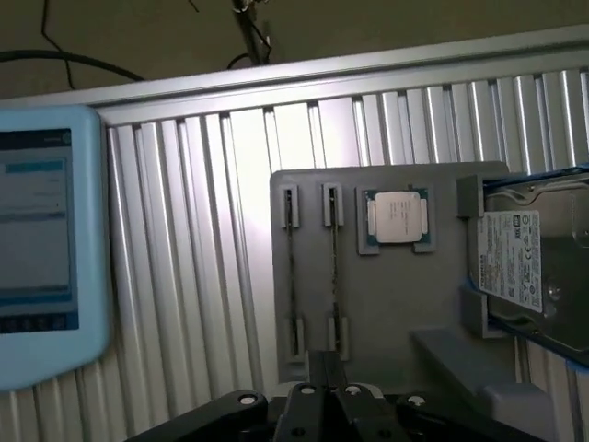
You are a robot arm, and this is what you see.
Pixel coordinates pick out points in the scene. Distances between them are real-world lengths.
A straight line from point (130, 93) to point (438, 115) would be 275 mm long.
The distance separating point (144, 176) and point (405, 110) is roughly 243 mm.
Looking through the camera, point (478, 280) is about 290 mm away.
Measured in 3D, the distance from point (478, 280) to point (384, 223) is 87 mm.
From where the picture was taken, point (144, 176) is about 328 mm away.
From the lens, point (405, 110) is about 323 mm away.
